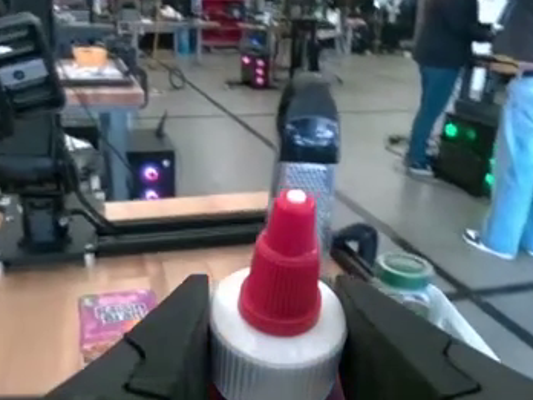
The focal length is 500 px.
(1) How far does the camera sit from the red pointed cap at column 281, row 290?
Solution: 85 millimeters
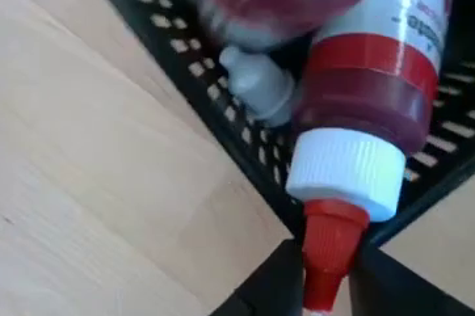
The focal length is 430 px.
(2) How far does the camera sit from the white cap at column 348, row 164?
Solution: 95 millimeters
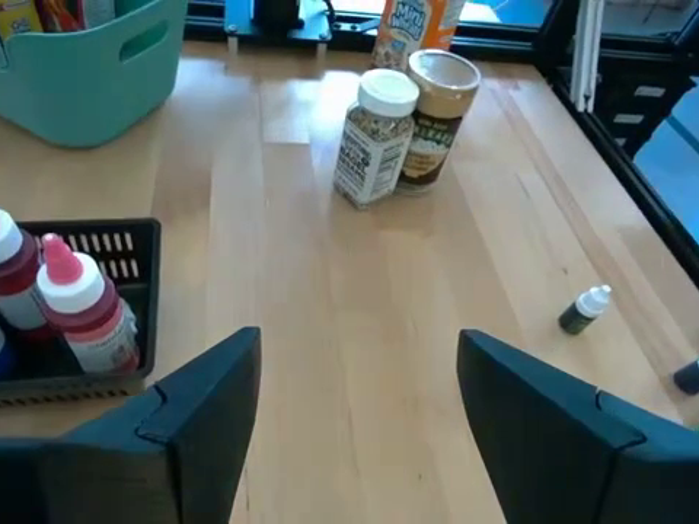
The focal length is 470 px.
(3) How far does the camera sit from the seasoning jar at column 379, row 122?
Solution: 352 millimeters
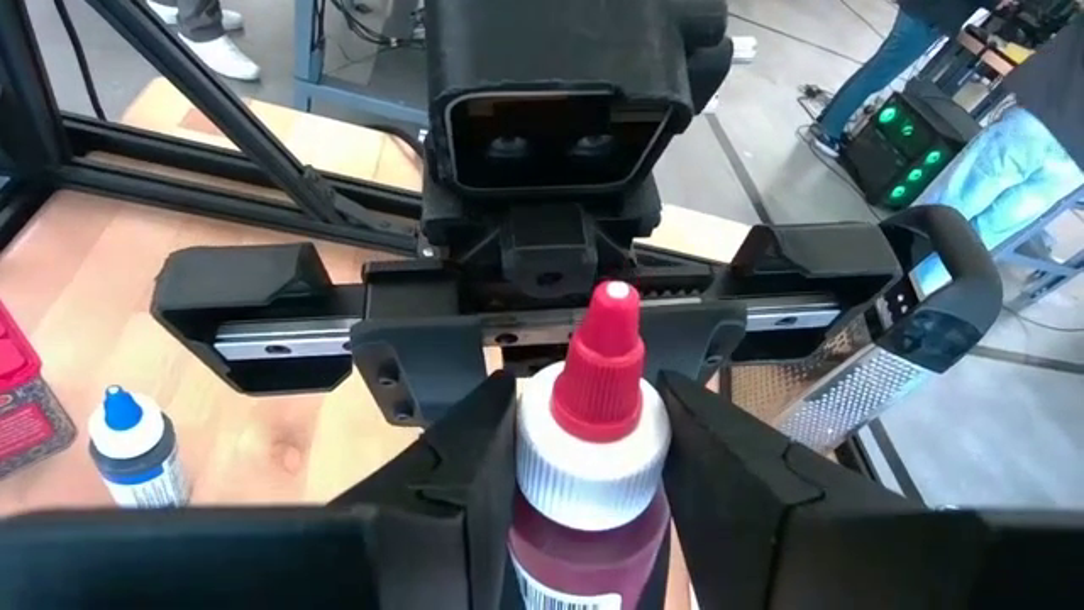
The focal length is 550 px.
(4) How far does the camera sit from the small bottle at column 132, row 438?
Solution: 259 millimeters
